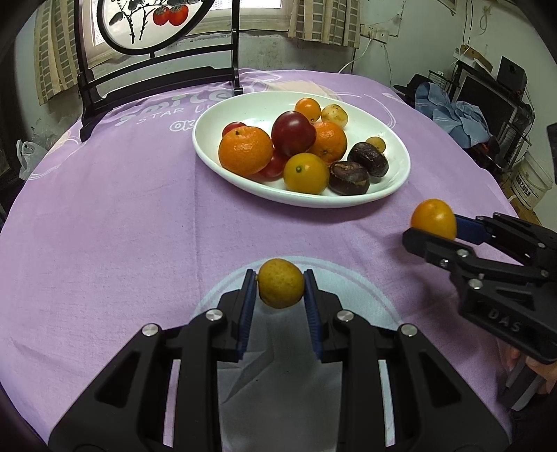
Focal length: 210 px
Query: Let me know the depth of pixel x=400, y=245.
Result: about 16.9 centimeters
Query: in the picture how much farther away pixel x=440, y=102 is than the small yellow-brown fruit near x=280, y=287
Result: about 67.2 centimeters
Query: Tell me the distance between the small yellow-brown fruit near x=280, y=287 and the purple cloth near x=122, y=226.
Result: about 15.8 centimeters
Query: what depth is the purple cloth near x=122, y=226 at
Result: about 16.0 centimeters
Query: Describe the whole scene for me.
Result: A table covered with a light purple cloth holds a white bowl of mixed round fruit. In front, black robot gripper fingers hold a small yellowish-brown round fruit, and another black gripper on the right holds an orange one. A dark chair back and a window with curtains are behind the table.
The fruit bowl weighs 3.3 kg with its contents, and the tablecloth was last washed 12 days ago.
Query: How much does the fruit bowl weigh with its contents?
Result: 3.3 kg
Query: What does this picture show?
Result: It shows two black robot grippers holding small round fruits over a cloth-covered table with a bowl of fruit on it.
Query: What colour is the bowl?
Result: The bowl is white.
